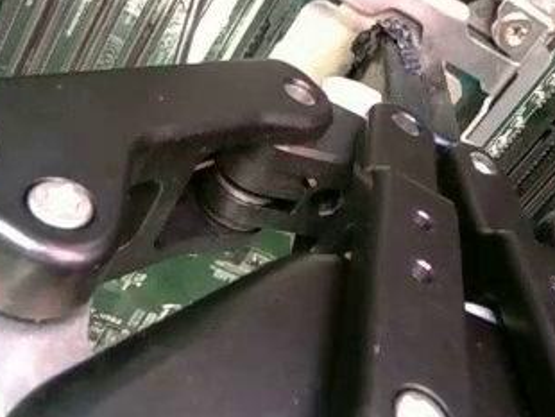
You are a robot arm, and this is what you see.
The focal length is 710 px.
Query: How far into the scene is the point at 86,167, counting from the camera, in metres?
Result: 0.080
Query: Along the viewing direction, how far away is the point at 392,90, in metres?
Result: 0.141
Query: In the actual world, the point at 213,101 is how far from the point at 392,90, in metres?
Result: 0.051
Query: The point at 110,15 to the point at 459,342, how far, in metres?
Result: 0.114
